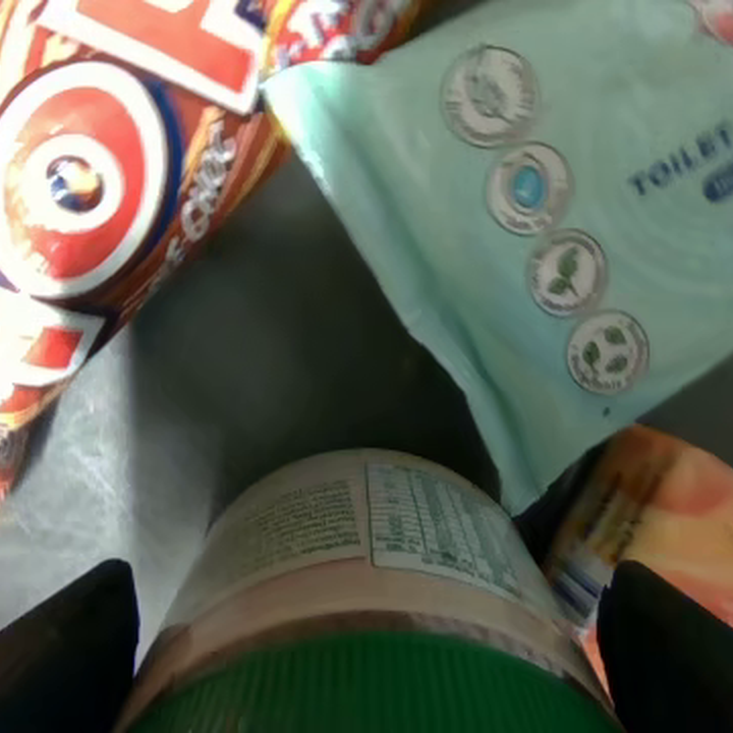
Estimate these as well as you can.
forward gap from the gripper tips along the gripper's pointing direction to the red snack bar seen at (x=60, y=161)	2.3 cm
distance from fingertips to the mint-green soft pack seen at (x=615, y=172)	7.8 cm
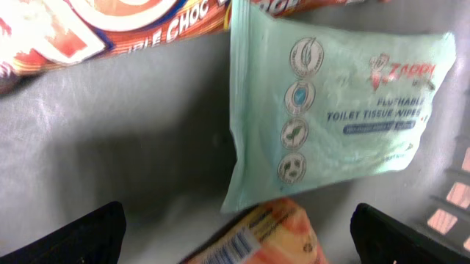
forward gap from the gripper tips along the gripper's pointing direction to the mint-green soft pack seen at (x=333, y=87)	2.7 cm
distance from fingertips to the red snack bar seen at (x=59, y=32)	8.2 cm
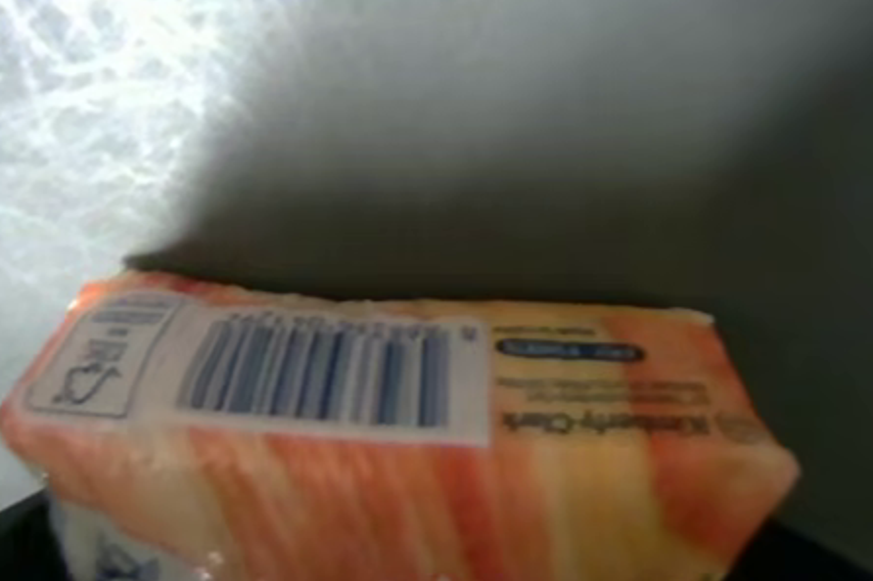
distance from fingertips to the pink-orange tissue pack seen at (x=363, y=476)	3.8 cm
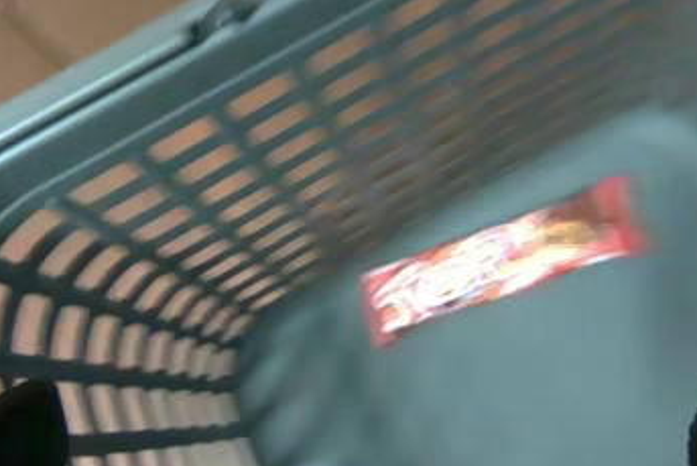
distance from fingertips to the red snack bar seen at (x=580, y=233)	35.0 cm
